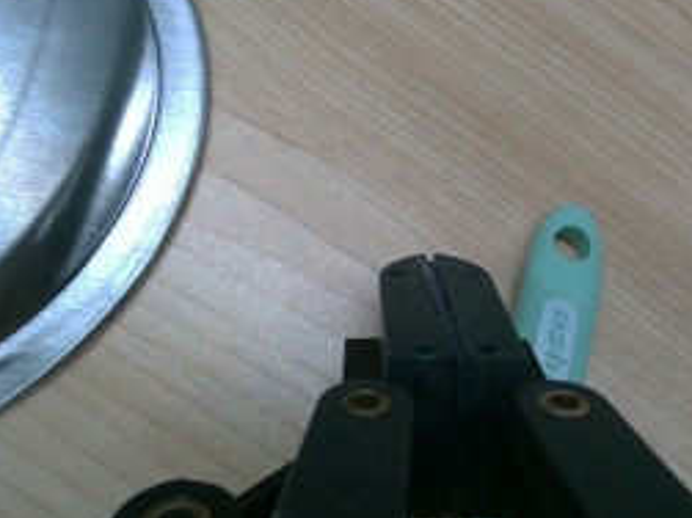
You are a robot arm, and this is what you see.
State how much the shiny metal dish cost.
I can't tell what the metal dish cost from a photo.

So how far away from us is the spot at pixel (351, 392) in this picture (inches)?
2.8 inches.

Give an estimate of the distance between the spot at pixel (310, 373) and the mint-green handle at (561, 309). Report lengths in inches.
1.9 inches.

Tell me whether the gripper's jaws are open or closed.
The gripper's jaws are closed, with the two fingers pressed together.

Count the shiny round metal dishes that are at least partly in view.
There is one shiny round metal dish, partly in view.

